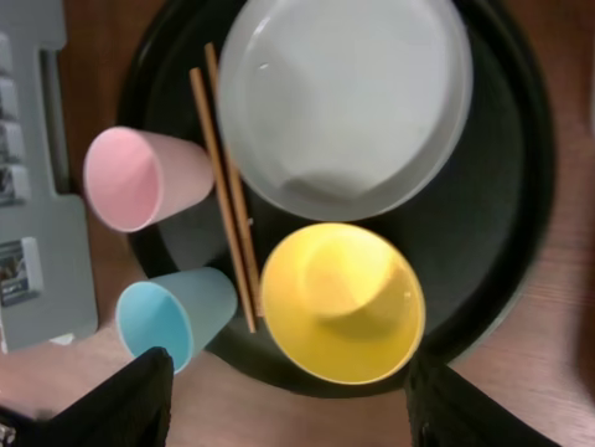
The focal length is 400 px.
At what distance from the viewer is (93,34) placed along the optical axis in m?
0.395

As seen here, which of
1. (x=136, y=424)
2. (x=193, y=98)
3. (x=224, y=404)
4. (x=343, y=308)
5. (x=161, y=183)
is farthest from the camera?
(x=224, y=404)

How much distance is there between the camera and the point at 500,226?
0.915 ft

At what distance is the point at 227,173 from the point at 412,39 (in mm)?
181

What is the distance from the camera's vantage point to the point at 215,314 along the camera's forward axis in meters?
0.336

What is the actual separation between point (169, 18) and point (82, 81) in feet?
0.458

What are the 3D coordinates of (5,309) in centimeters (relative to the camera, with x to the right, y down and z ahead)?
(-27.8, 8.2, 37.2)

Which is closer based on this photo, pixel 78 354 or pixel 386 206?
pixel 386 206

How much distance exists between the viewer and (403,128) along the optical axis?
29.0cm

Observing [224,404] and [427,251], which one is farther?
[224,404]

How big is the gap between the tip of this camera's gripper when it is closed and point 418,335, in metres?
0.191

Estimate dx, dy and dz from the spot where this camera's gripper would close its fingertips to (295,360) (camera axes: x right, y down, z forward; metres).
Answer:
(0.001, 0.070, 0.212)

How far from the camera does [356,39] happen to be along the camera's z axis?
0.292 metres

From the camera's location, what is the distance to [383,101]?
0.293m

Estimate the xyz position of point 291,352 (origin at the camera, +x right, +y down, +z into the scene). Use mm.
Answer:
(-5, 99, 311)

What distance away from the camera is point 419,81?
28.0 cm

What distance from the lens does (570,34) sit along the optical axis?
0.813 feet

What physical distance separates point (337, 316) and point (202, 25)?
0.271 metres

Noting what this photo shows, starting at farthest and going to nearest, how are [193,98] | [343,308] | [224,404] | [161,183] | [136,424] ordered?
[224,404] > [193,98] > [343,308] > [161,183] > [136,424]

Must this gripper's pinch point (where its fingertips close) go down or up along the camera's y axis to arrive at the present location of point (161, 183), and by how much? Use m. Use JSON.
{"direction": "up", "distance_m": 0.064}

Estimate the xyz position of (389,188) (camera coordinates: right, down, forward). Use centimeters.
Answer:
(6.7, -2.6, 29.7)

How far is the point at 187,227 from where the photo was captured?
15.21 inches

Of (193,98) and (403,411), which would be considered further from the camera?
(193,98)

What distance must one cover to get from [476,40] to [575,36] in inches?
2.18

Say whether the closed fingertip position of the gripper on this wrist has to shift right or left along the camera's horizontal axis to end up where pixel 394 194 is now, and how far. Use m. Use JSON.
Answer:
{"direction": "right", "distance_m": 0.072}

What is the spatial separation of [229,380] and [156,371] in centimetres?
34.5

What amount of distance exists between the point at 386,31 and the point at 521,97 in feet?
0.328
